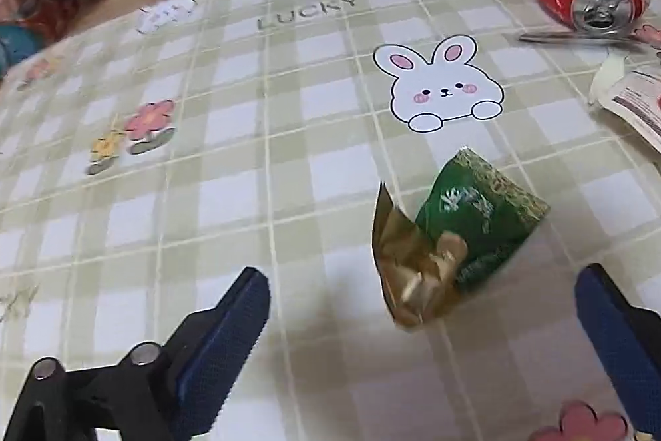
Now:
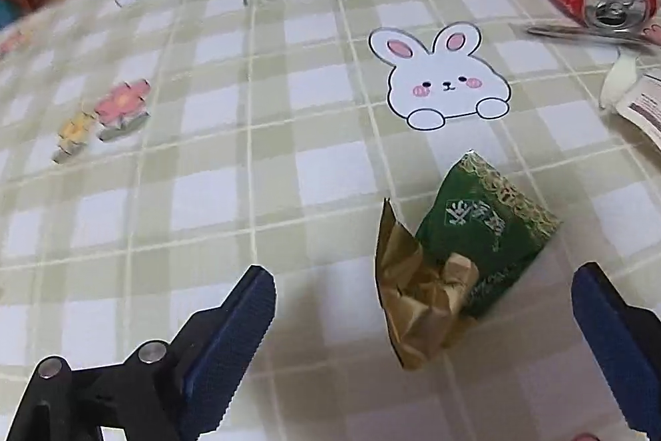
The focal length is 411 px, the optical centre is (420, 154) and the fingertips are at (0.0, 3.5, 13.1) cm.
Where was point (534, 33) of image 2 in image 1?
[526, 40]
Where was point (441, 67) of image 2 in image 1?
[439, 76]
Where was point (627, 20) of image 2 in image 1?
[615, 21]
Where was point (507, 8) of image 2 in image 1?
[501, 19]
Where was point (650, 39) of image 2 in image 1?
[639, 38]
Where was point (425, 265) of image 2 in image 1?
[423, 246]
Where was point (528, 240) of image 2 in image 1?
[519, 224]
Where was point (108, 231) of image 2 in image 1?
[139, 232]
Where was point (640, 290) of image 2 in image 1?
[628, 269]
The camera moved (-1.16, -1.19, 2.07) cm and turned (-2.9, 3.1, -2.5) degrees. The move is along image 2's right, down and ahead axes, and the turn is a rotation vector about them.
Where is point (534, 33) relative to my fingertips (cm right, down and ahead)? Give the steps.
Same point in image 1: (526, 40)
Lens distortion: small
Without the rotation = (526, 40) rotated by (2.9, -3.1, 2.5) degrees = (509, 23)
Shift in x = 509 - 534 = -25 px
Pixels from centre = 509 - 420 = 89 px
Depth = (focal length * move right - pixels from centre * move ahead) / shift = (411 * (-1.16) - 89 * 2.07) / (-25) = (-476.76 - 184.23) / (-25) = -660.99 / (-25) = 26.4 cm
Right of the camera ~ 7.8 cm
Down from the camera ~ -8.2 cm
From the fingertips = (right, down, depth) - fingertips = (7.8, -8.2, 26.4) - (0.0, 3.5, 13.1) = (7.8, -11.7, 13.3) cm
Would the fingertips close on that exact spot? no
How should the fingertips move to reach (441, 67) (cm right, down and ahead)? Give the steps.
Same point in image 1: (439, 76)
Lens distortion: small
Without the rotation = (439, 76) rotated by (2.9, -3.1, 2.5) degrees = (421, 55)
Shift in x = 421 - 441 = -20 px
Pixels from centre = 421 - 420 = 1 px
Depth = (focal length * move right - pixels from centre * move ahead) / shift = (411 * (-1.16) - 1 * 2.07) / (-20) = (-476.76 - 2.07) / (-20) = -478.83 / (-20) = 23.9 cm
Right of the camera = (x - centre x) * depth / focal length = (441 - 420) * 23.9 / 411 = 1.2 cm
Down from the camera = (y - centre y) * depth / focal length = (67 - 154) * 23.9 / 411 = -5.1 cm
From the fingertips = (right, down, depth) - fingertips = (1.2, -5.1, 23.9) - (0.0, 3.5, 13.1) = (1.2, -8.6, 10.8) cm
Would the fingertips close on that exact spot? no
